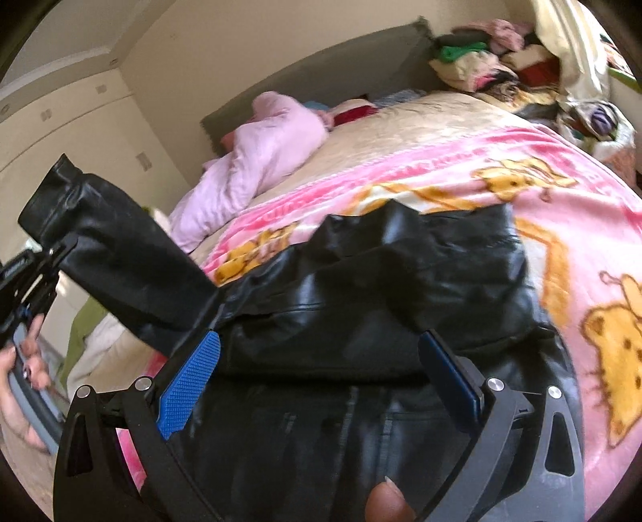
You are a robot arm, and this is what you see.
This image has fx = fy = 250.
Of the point at (319, 335) and the point at (461, 412), which sits deeper in the scene? Tell me briefly.
The point at (319, 335) is further away.
I want to know how far the jacket located at (401, 289) is from the camera. Roughly is fine. Tell me briefly.
Close to 25 centimeters.
Ranking the point at (338, 97) and the point at (420, 116) by distance from the camera, which comes out farther? Tell me briefly.
The point at (338, 97) is deeper.
